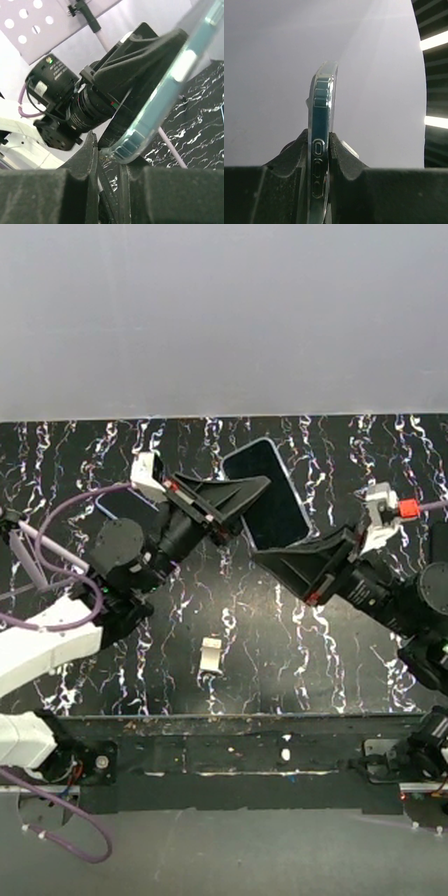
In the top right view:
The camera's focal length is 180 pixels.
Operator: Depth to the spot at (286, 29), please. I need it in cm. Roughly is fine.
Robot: About 64 centimeters.
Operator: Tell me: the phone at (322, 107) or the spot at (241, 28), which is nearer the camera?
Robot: The phone at (322, 107), by the look of it.
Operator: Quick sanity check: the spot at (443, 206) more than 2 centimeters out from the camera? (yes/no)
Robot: Yes.
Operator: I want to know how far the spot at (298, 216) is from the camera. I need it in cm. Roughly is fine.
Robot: About 7 centimeters.
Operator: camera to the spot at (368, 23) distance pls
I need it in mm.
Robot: Its depth is about 694 millimeters.
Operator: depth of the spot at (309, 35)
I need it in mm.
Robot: The spot at (309, 35) sits about 648 millimeters away.
